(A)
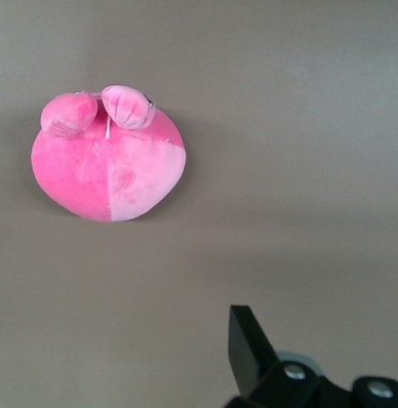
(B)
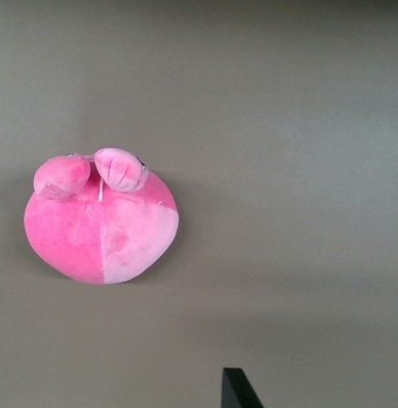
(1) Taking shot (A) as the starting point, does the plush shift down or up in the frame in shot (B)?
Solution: down
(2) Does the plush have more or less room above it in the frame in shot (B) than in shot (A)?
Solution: more
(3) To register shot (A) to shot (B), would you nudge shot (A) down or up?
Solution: down
